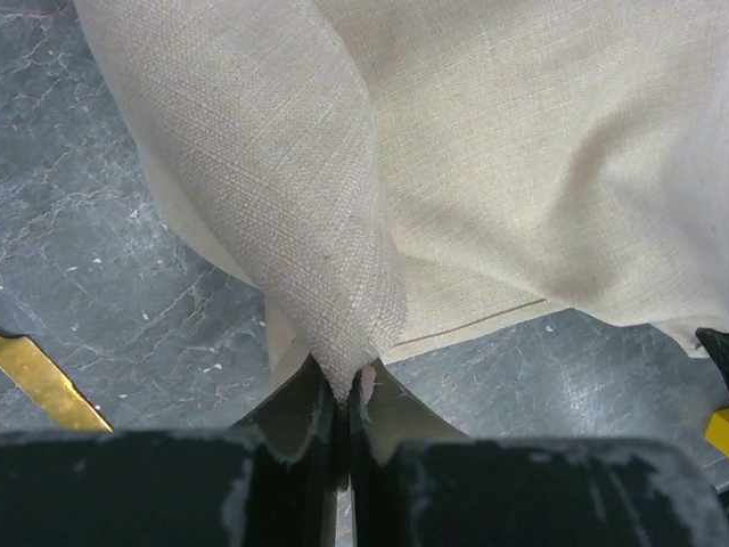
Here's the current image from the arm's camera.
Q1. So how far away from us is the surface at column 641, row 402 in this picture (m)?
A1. 0.342 m

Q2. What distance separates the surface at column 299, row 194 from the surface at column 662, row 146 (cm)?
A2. 20.7 cm

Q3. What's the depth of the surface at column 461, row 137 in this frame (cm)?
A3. 22.3 cm

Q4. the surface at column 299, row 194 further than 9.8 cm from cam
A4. yes

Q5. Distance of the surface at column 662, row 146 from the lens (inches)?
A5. 9.6 in

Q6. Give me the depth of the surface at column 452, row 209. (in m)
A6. 0.237 m

